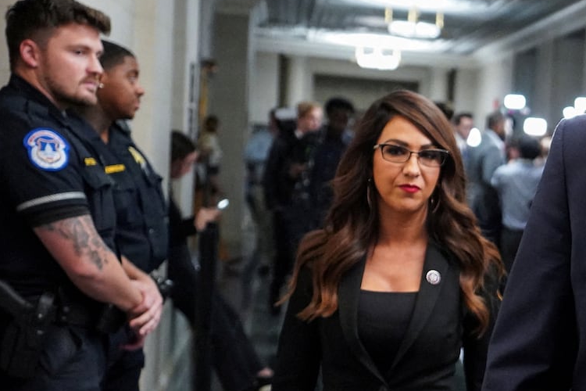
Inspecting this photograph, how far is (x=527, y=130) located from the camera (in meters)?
13.6

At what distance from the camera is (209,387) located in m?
3.33

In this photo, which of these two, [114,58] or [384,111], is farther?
[114,58]

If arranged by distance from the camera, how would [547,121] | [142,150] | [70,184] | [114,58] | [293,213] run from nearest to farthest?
[70,184] → [114,58] → [142,150] → [293,213] → [547,121]

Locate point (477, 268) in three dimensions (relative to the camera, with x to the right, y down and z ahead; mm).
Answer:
(450, 178, 1918)

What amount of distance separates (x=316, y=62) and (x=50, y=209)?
54.8 ft

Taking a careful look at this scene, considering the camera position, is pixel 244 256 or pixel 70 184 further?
pixel 244 256

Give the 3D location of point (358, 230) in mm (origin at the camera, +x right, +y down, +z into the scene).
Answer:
(165, 88, 1994)

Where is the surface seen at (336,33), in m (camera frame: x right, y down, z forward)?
(0.88, -3.27, 15.91)

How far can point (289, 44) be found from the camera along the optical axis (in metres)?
17.7

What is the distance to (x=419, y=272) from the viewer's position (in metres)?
1.91

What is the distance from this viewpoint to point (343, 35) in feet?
53.2

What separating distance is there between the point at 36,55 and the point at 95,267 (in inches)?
23.1

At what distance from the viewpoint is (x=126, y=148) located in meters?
2.78

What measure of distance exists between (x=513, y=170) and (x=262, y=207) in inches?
164

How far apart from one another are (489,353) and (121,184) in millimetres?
1696

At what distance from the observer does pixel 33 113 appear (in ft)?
6.61

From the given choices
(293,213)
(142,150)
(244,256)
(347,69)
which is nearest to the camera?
(142,150)

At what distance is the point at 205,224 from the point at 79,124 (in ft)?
3.59

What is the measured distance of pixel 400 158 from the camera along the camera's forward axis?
196cm

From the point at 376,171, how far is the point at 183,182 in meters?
3.31

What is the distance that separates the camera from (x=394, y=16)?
540 inches
